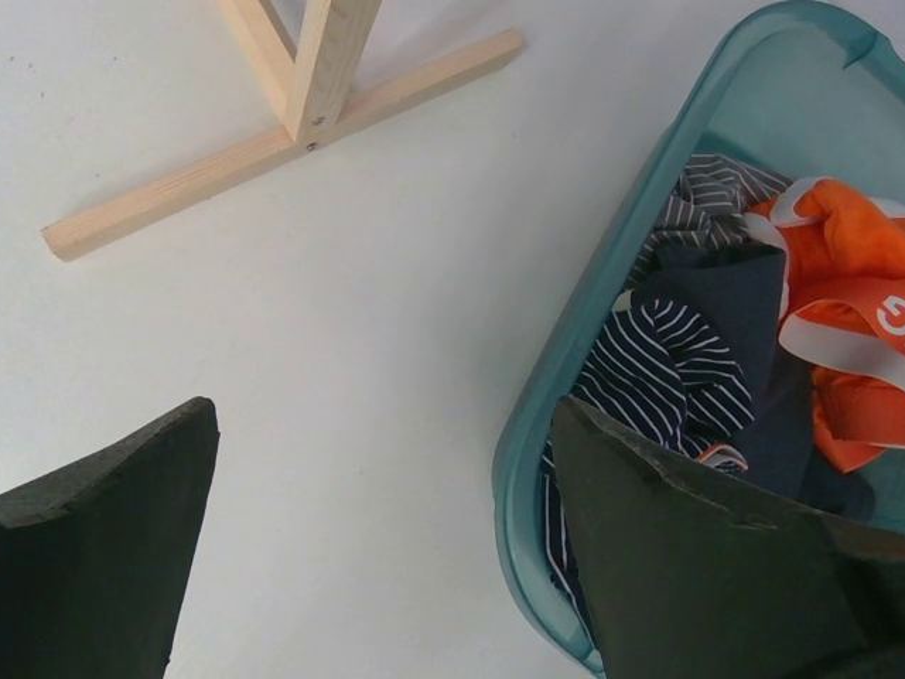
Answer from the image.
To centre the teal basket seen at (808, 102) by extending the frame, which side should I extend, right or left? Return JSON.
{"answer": "right"}

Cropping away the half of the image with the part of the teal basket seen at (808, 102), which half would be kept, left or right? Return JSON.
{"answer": "left"}

